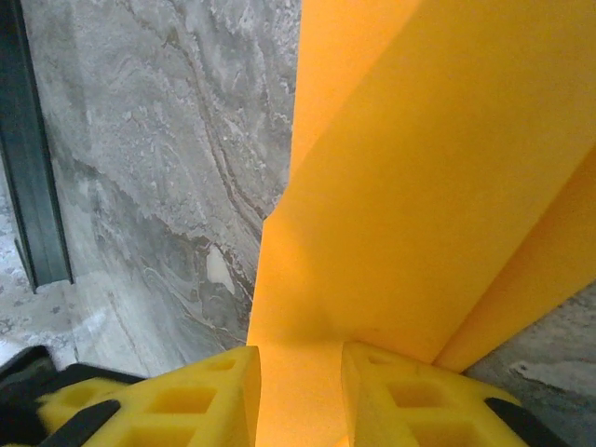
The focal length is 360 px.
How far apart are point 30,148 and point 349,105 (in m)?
0.450

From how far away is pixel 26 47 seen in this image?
1.211 ft

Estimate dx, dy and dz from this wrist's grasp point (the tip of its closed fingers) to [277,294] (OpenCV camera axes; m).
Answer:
(-0.007, -0.016, 0.008)

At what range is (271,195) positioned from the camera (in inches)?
4.34

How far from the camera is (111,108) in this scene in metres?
0.210

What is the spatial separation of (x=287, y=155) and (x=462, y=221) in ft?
0.175

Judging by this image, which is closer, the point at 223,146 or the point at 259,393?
the point at 259,393

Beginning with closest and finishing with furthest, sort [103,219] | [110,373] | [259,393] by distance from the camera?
[259,393] → [110,373] → [103,219]

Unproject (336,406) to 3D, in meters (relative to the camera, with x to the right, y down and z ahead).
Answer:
(0.010, 0.050, 0.099)

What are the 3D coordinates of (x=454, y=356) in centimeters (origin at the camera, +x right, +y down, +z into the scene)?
(3.1, 2.6, 7.2)

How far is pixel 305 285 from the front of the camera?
0.093 meters

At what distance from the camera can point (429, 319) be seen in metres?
0.072

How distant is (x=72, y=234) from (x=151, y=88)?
315 millimetres

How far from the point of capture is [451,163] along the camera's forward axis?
0.202 ft

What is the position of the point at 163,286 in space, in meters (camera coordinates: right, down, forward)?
(-0.076, 0.035, 0.204)

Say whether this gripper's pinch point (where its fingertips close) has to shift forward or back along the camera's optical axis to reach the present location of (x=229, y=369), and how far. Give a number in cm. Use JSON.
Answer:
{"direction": "back", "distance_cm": 1.7}

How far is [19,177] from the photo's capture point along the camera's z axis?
0.400 m

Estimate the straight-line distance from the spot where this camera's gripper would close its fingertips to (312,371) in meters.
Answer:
0.009

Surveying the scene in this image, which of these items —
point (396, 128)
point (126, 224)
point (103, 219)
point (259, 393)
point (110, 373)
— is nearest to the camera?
point (396, 128)

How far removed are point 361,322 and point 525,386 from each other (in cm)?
3.3

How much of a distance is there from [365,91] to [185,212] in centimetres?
11.1

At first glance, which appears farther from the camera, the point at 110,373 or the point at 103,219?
the point at 103,219

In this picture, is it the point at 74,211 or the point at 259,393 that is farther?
the point at 74,211

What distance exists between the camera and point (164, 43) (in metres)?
0.144

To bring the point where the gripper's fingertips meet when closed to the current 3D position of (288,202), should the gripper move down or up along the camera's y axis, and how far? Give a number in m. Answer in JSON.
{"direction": "up", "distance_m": 0.041}

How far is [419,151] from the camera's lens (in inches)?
2.57
